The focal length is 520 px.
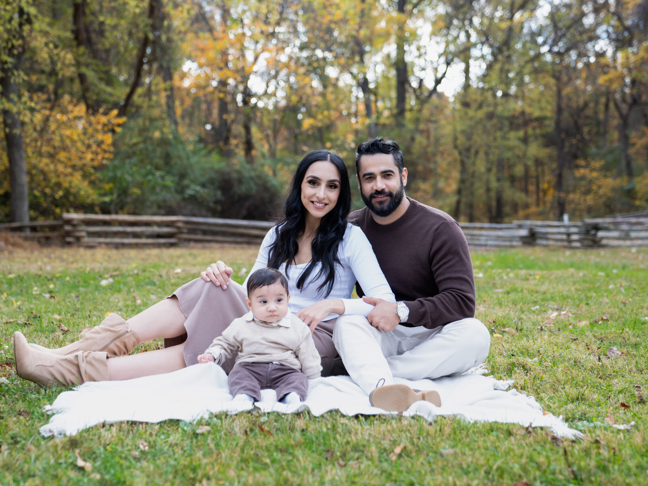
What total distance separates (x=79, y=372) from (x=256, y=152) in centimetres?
1857

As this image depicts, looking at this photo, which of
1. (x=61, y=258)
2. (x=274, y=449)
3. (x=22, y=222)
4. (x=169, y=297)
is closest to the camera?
(x=274, y=449)

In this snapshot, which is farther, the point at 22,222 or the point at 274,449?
the point at 22,222

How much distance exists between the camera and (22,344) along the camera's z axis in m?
2.82

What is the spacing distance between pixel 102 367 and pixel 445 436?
75.4 inches

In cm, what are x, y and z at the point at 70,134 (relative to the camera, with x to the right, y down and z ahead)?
(-637, -274, 1286)

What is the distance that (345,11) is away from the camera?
15.6 metres

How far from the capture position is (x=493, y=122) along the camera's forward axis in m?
22.8

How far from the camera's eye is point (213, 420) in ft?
8.11

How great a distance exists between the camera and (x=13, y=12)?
1087 cm

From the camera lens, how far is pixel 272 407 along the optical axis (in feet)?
8.65

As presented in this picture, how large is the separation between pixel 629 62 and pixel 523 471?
19.2m

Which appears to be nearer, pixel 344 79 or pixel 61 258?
pixel 61 258

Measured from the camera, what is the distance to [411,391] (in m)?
2.64

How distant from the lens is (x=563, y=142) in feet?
86.6

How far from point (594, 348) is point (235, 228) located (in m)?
11.9

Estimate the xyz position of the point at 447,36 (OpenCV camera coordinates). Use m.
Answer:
(4.77, -8.00, 20.01)

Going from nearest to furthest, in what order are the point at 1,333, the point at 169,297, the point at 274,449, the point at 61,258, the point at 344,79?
1. the point at 274,449
2. the point at 169,297
3. the point at 1,333
4. the point at 61,258
5. the point at 344,79

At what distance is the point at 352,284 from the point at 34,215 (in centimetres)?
1347

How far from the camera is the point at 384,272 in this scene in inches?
135

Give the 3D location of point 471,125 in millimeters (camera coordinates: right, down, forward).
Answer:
(6454, -5155, 22677)

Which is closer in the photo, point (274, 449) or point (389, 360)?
point (274, 449)

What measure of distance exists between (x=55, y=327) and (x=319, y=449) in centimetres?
323
